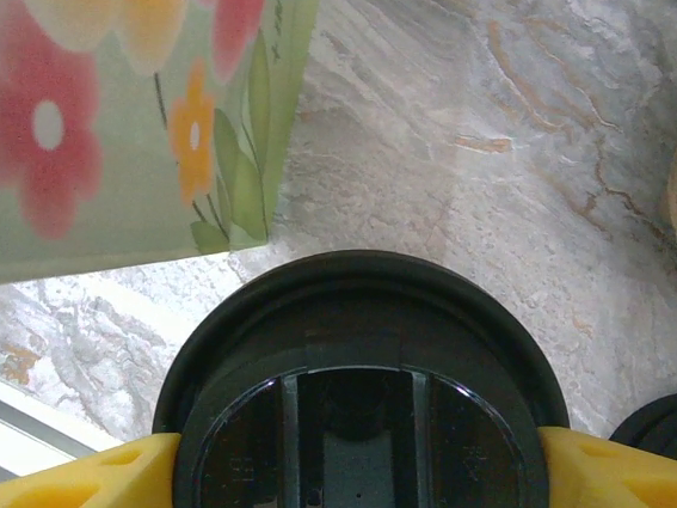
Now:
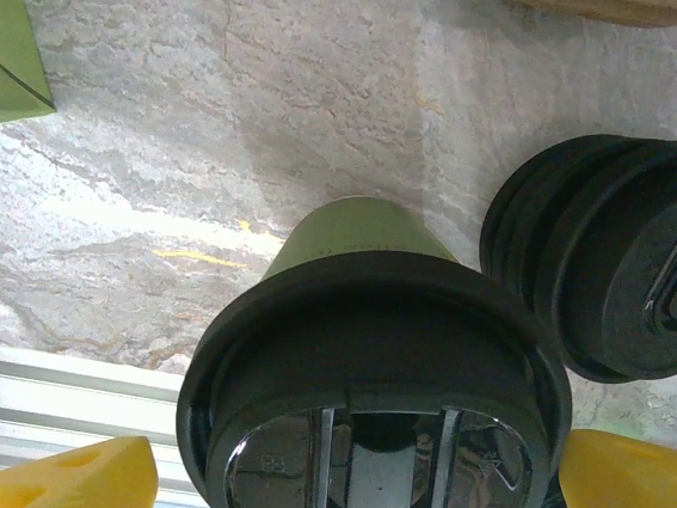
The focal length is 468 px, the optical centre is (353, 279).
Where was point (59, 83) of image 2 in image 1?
[280, 223]
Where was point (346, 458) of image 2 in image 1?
moved
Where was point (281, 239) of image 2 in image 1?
hidden
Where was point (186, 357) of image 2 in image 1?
hidden
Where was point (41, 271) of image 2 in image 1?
hidden
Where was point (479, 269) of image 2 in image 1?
hidden
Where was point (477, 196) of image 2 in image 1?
[605, 418]
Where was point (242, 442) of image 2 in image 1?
moved
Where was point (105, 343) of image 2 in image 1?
hidden
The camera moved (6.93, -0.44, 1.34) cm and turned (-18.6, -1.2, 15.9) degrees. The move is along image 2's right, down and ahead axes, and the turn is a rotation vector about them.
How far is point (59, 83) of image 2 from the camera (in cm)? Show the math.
In image 1: (280, 223)
Lens distortion: small
With the camera's turn undone = (280, 223) rotated by (18.6, 1.2, -15.9) degrees = (248, 83)
Disparity in x = 248 - 59 = 189 px
Pixels from centre = 248 - 353 = -105 px
Depth = (focal length · move right - pixels from centre · move ahead) / disparity = (468 · 6.93 - (-105) · 1.34) / 189 = (3243.24 - (-140.7)) / 189 = 3383.94 / 189 = 17.9 cm
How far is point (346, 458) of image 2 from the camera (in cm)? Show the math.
In image 1: it moved, so can't triangulate
Estimated depth ≈ 8.1 cm
